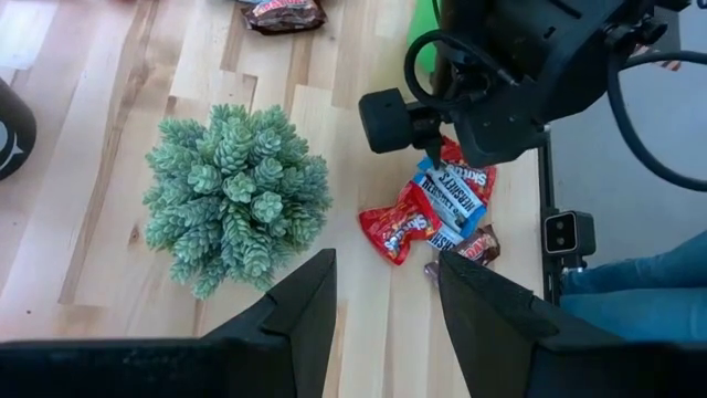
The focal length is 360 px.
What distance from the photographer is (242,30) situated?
0.424m

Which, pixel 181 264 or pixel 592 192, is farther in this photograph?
pixel 592 192

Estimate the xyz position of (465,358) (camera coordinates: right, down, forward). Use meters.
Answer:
(0.026, 0.038, 0.086)

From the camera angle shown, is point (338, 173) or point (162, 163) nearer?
point (162, 163)

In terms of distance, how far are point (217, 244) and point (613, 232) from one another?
5.568 ft

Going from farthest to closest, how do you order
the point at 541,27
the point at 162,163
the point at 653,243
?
the point at 653,243 > the point at 162,163 > the point at 541,27

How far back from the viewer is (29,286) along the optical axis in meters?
0.317

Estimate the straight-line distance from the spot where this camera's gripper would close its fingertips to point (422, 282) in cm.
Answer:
29.7

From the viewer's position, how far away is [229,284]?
351 mm

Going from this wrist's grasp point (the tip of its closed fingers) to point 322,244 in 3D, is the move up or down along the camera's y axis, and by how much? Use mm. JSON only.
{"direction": "down", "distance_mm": 26}

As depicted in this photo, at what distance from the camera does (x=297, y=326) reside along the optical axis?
6.2 cm

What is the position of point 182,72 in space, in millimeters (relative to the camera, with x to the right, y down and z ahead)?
(-194, -145, 396)

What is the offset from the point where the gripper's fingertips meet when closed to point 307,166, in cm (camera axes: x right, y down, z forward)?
(-4.9, -4.8, 17.6)

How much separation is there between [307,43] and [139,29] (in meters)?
0.188

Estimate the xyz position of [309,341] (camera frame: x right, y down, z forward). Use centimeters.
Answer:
(-0.9, 2.6, 6.8)

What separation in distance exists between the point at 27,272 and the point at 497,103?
0.428 metres

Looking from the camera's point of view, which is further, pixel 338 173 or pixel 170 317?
pixel 338 173

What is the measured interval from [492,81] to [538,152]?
0.829ft

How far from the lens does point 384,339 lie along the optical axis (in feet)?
1.209

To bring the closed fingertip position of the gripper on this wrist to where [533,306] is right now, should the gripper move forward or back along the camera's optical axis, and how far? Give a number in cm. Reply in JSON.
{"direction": "back", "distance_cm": 4.0}

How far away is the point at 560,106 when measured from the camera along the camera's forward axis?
0.210m

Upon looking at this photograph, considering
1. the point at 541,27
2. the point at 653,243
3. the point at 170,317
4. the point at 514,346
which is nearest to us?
the point at 514,346

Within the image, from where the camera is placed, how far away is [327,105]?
0.422m

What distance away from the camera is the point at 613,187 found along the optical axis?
154.3 centimetres

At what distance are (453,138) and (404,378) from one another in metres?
0.282

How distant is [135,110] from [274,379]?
41.4cm

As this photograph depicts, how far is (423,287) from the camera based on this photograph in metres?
0.391
